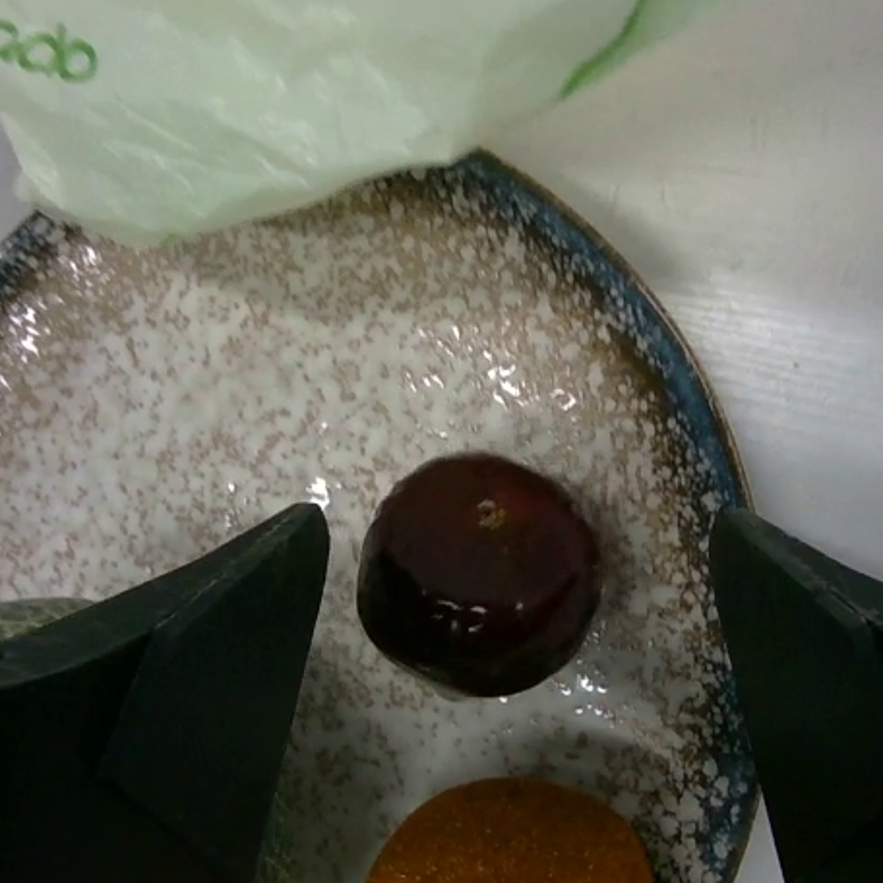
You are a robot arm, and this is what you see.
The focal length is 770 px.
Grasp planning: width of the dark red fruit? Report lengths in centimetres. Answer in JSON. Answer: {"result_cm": 5.1}
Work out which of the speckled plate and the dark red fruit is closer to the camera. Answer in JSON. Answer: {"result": "dark red fruit"}
